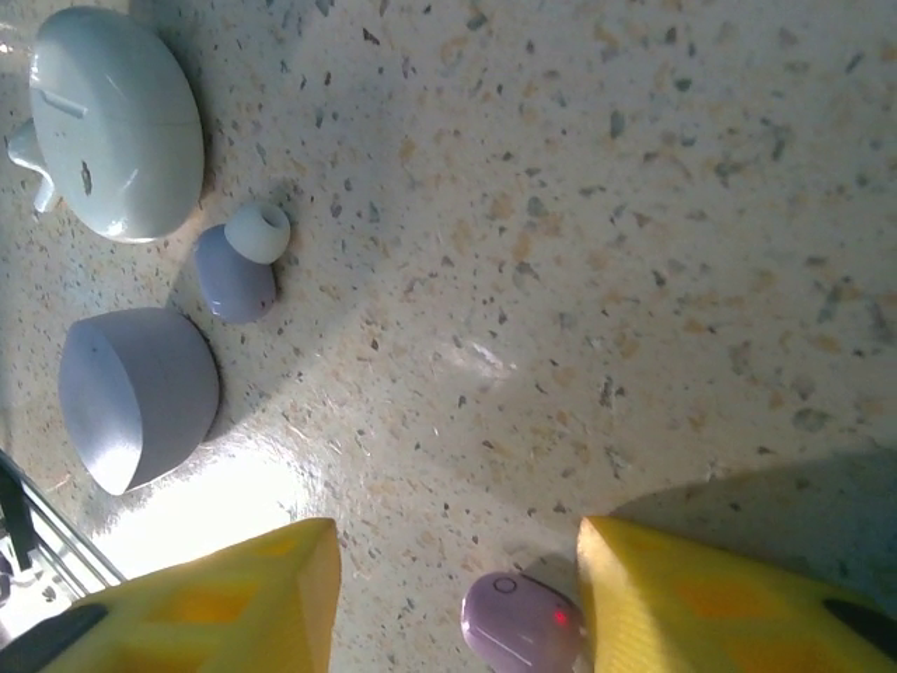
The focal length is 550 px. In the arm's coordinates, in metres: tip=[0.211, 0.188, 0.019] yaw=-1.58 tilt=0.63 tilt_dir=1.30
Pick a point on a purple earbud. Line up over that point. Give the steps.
Purple earbud: at (522, 626)
Spot straight below the gripper: (495, 511)
Offset right in the image ~ 0.012 m
Offset up in the image ~ -0.012 m
Image right, in the arm's axes = (cos(yaw), sin(yaw)) = (cos(-1.58), sin(-1.58)) = (-0.009, -1.000)
Image up, in the arm's axes = (-sin(yaw), cos(yaw)) = (1.000, -0.009)
Move = offset right * image right + offset up * image up = 0.012 * (-0.009, -1.000) + (-0.012) * (1.000, -0.009) = (-0.012, -0.012) m
Target = tip + move = (0.211, 0.188) + (-0.012, -0.012) = (0.199, 0.176) m
Distance to move = sqrt((-0.012)**2 + (-0.012)**2) = 0.017 m
Lined up before the move (within 0.02 m)? 0.017 < 0.02, so yes
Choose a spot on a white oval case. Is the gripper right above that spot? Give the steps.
White oval case: at (115, 124)
Spot straight below the gripper: (495, 511)
Offset right in the image ~ -0.077 m
Offset up in the image ~ 0.071 m
Image right, in the arm's axes = (cos(yaw), sin(yaw)) = (cos(-1.58), sin(-1.58)) = (-0.009, -1.000)
Image up, in the arm's axes = (-sin(yaw), cos(yaw)) = (1.000, -0.009)
Move = offset right * image right + offset up * image up = -0.077 * (-0.009, -1.000) + 0.071 * (1.000, -0.009) = (0.072, 0.076) m
Target = tip + move = (0.211, 0.188) + (0.072, 0.076) = (0.283, 0.264) m
Distance to move = sqrt(0.072**2 + 0.076**2) = 0.105 m
Lined up (within 0.02 m)? 0.105 >= 0.02, so no
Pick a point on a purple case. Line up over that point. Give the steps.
Purple case: at (136, 396)
Spot straight below the gripper: (495, 511)
Offset right in the image ~ -0.085 m
Offset up in the image ~ 0.011 m
Image right, in the arm's axes = (cos(yaw), sin(yaw)) = (cos(-1.58), sin(-1.58)) = (-0.009, -1.000)
Image up, in the arm's axes = (-sin(yaw), cos(yaw)) = (1.000, -0.009)
Move = offset right * image right + offset up * image up = -0.085 * (-0.009, -1.000) + 0.011 * (1.000, -0.009) = (0.012, 0.085) m
Target = tip + move = (0.211, 0.188) + (0.012, 0.085) = (0.223, 0.273) m
Distance to move = sqrt(0.012**2 + 0.085**2) = 0.086 m
Lined up before the move (within 0.02 m)? 0.086 >= 0.02, so no
